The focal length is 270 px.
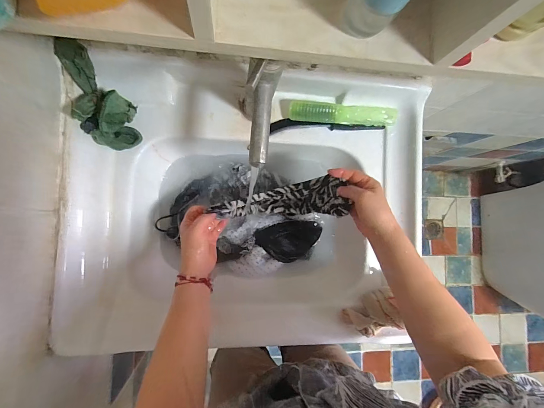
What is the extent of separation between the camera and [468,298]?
139.0 centimetres

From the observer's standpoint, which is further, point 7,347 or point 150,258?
point 150,258

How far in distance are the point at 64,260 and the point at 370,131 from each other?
1.869 feet

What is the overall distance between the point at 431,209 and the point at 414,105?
1099mm

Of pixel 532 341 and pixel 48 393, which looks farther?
pixel 532 341

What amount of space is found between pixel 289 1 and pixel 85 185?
1.291ft

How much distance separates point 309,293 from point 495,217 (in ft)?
4.203

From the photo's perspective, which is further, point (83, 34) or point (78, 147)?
point (78, 147)

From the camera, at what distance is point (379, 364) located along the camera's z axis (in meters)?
1.348

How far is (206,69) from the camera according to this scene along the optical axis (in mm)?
449

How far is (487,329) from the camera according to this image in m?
1.408

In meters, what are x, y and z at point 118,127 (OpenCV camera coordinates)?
(-0.248, -0.123, 0.442)

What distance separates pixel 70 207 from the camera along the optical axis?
41.9 centimetres

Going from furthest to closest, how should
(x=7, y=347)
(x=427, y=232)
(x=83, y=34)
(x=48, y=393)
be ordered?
1. (x=427, y=232)
2. (x=48, y=393)
3. (x=7, y=347)
4. (x=83, y=34)

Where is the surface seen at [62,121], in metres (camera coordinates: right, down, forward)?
(-0.324, -0.128, 0.425)

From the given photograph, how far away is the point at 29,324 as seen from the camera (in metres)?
0.362

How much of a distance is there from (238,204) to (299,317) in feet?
0.795

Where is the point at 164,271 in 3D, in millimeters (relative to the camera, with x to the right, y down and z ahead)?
(-208, 131, 530)

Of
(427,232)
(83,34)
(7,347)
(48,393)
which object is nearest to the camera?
(83,34)

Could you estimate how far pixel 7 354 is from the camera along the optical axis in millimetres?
328

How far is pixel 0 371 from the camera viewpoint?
12.59 inches

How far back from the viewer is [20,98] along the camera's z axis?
0.340 m

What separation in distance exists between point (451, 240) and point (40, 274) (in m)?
1.597
